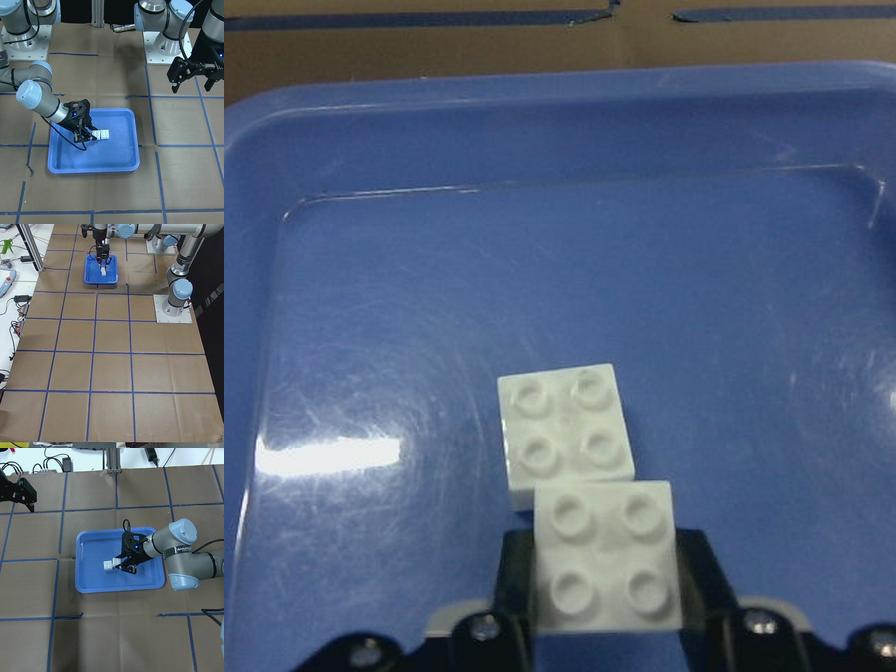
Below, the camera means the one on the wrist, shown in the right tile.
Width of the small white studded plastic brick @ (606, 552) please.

~3 centimetres

